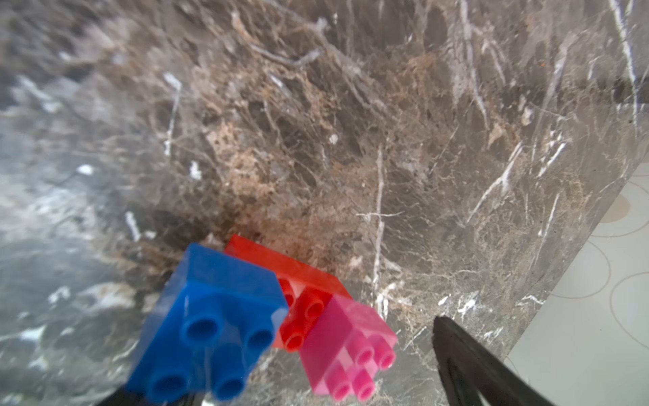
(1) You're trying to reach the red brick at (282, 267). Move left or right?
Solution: left
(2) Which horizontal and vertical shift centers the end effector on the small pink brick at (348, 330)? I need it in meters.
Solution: 0.009 right and 0.005 up
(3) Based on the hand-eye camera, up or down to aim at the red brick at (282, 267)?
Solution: up
